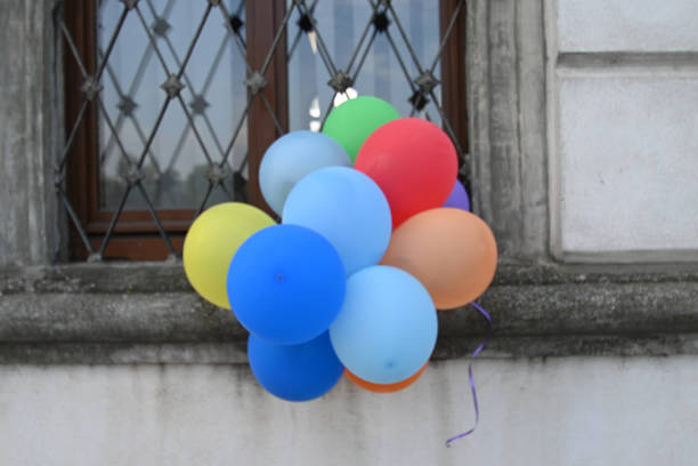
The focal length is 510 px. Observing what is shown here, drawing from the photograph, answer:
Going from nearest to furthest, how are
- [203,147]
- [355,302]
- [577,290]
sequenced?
[355,302] < [577,290] < [203,147]

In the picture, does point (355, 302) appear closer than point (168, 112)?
Yes

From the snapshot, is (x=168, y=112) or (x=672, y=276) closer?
(x=672, y=276)

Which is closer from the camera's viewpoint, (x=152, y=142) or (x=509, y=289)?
(x=509, y=289)

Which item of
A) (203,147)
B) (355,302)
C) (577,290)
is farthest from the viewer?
(203,147)

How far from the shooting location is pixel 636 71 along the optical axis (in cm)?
173

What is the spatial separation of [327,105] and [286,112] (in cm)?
16

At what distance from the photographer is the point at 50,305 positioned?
67.3 inches

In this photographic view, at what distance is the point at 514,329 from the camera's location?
1632mm

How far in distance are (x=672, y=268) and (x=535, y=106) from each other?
0.71 m

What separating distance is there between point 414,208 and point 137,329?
1010 mm

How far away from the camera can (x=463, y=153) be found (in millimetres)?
1918

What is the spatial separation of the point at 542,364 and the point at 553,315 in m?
0.21

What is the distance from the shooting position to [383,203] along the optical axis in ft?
3.91

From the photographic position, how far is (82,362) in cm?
176

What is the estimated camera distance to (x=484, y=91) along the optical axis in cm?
178

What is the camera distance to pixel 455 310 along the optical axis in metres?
1.61

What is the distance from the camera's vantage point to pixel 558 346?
1.68 m

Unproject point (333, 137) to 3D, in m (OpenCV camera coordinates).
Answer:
(-0.04, -0.28, 1.50)

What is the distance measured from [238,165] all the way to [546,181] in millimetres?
1125

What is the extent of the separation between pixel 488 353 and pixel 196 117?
54.1 inches

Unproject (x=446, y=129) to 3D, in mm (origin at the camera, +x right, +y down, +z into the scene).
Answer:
(362, -383, 1909)

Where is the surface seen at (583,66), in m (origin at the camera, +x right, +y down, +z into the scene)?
(0.79, -0.56, 1.73)
